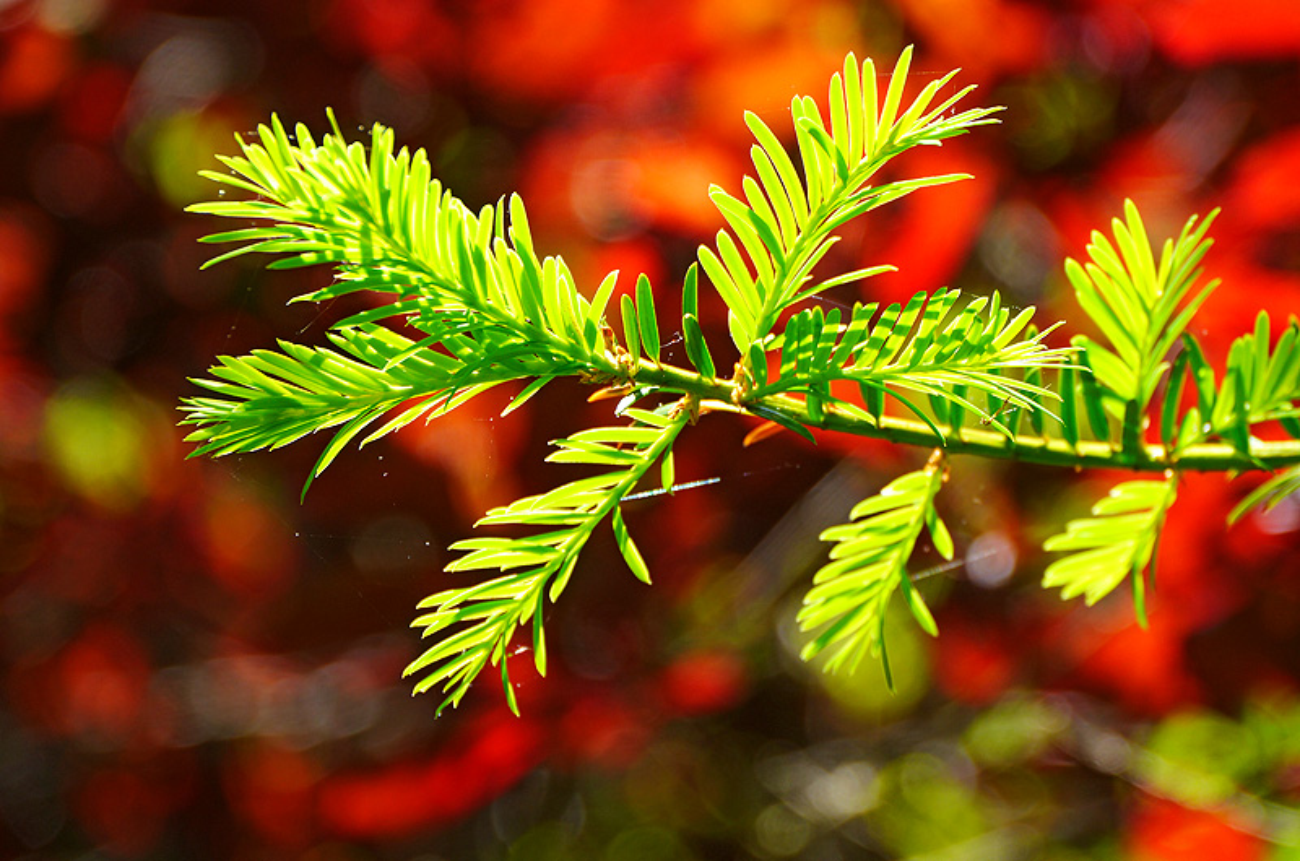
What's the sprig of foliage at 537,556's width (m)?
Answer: Around 0.033m, I'd say.
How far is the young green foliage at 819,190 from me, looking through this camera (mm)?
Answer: I'd say 228mm.
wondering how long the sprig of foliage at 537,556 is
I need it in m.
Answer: Around 0.072m long.
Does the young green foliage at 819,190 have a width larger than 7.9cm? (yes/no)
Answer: no
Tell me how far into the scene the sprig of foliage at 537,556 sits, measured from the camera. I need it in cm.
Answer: Roughly 24.5cm.
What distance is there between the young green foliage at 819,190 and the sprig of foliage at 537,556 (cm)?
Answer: Just about 8.7cm.
